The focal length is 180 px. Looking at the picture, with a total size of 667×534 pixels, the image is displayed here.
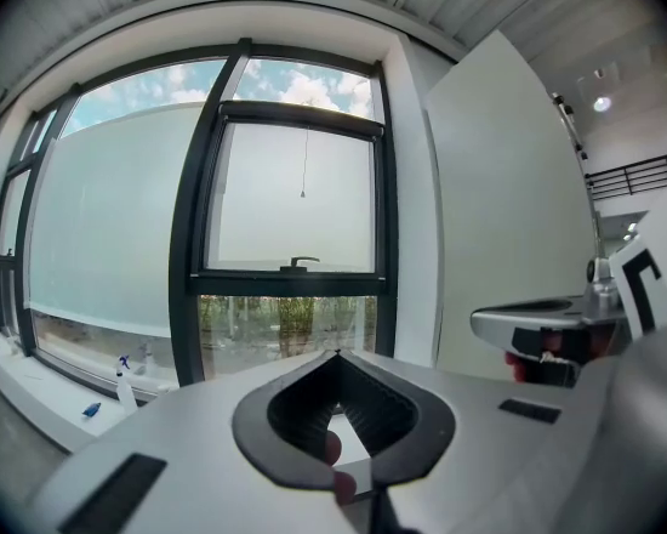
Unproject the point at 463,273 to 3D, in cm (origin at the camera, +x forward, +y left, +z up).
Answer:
(50.5, -40.8, -2.2)

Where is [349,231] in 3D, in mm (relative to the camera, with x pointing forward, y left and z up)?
(906, -82, 180)

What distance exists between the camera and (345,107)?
902 millimetres

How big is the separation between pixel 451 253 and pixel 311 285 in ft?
1.874

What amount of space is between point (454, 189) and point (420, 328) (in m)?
0.539

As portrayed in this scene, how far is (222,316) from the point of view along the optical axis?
770 mm

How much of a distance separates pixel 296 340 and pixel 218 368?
1.381 feet

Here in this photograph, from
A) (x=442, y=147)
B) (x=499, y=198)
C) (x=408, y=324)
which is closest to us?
(x=499, y=198)

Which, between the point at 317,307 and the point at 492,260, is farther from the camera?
the point at 317,307

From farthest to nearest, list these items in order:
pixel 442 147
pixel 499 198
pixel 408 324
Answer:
pixel 408 324
pixel 442 147
pixel 499 198

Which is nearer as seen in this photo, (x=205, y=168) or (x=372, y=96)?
(x=205, y=168)

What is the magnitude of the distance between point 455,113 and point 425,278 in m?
0.637

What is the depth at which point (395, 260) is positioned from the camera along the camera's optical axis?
2.852ft

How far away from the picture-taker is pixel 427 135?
617 millimetres

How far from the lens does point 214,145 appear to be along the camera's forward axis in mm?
655

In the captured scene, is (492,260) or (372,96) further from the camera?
(372,96)

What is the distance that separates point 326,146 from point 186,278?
92.8cm

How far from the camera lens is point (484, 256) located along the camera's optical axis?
0.434m

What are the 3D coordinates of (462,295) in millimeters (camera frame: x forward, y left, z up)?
(506, -407, -91)

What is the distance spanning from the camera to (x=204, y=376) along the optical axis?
2.370ft

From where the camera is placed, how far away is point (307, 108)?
75.8 centimetres

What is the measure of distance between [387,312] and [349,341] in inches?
10.14

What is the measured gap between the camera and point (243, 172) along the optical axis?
76.8 cm
